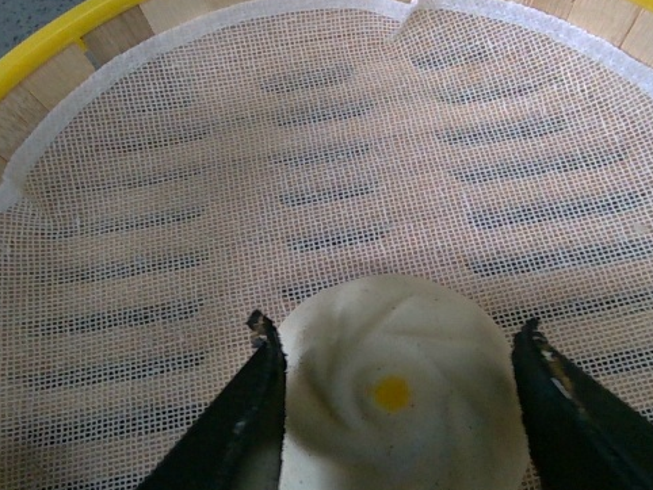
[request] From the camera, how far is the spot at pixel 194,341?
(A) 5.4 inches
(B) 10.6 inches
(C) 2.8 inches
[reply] (A) 5.4 inches
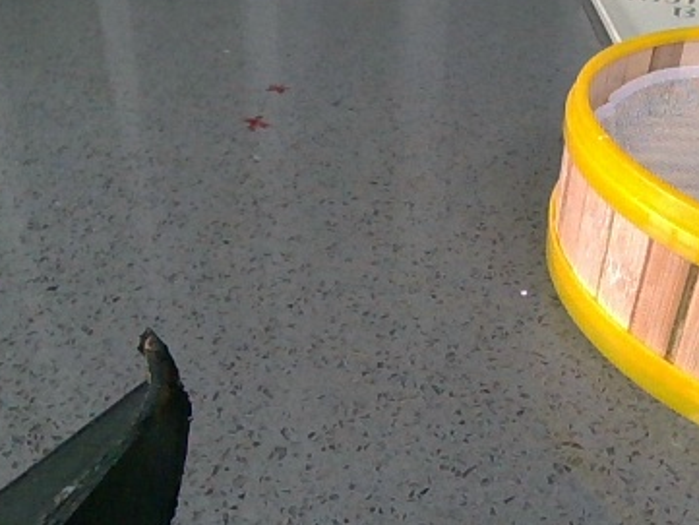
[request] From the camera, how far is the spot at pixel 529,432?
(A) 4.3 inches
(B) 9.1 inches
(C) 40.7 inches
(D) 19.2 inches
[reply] (B) 9.1 inches
